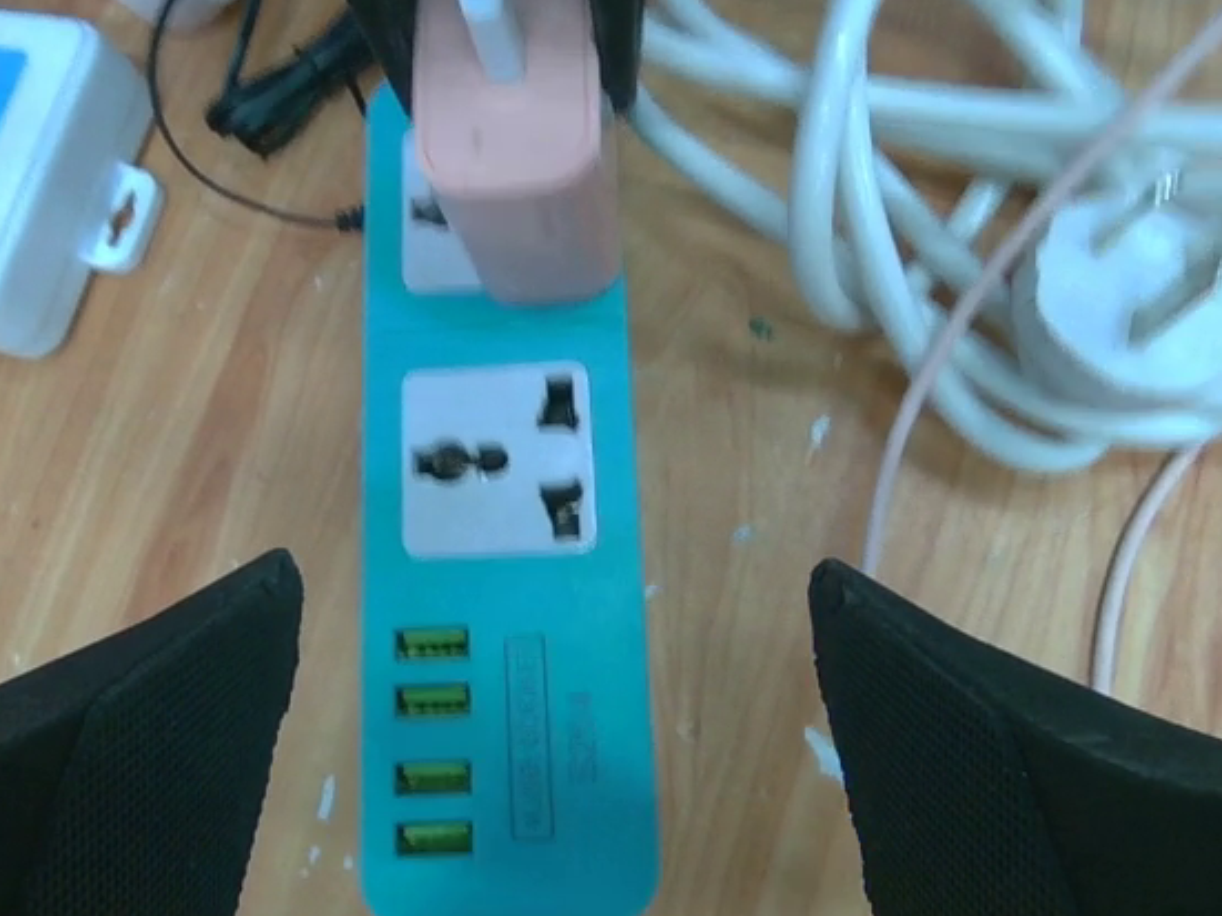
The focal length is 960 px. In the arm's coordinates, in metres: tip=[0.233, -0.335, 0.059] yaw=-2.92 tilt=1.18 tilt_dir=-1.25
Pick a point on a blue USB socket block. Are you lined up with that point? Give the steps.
Blue USB socket block: pixel (508, 755)
Going straight down, the gripper lands at: (571, 587)
Error right in the image ~ -0.010 m
Error up in the image ~ -0.028 m
Image right, in the arm's axes = (cos(yaw), sin(yaw)) = (cos(-2.92), sin(-2.92)) = (-0.976, -0.220)
Image up, in the arm's axes = (-sin(yaw), cos(yaw)) = (0.220, -0.976)
Move = error right * image right + error up * image up = -0.010 * (-0.976, -0.220) + (-0.028) * (0.220, -0.976) = (0.004, 0.030) m
Goal = tip + move = (0.233, -0.335) + (0.004, 0.030) = (0.237, -0.305) m
Length of the move = sqrt(0.004**2 + 0.030**2) = 0.030 m
Lined up (within 0.02 m)? 0.030 >= 0.02, so no
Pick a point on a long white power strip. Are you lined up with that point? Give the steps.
Long white power strip: pixel (7, 209)
Going straight down, the gripper lands at: (571, 587)
Error right in the image ~ -0.130 m
Error up in the image ~ 0.085 m
Image right, in the arm's axes = (cos(yaw), sin(yaw)) = (cos(-2.92), sin(-2.92)) = (-0.976, -0.220)
Image up, in the arm's axes = (-sin(yaw), cos(yaw)) = (0.220, -0.976)
Move = error right * image right + error up * image up = -0.130 * (-0.976, -0.220) + 0.085 * (0.220, -0.976) = (0.146, -0.054) m
Goal = tip + move = (0.233, -0.335) + (0.146, -0.054) = (0.379, -0.389) m
Length of the move = sqrt(0.146**2 + (-0.054)**2) = 0.156 m
Lined up (within 0.02 m)? 0.156 >= 0.02, so no
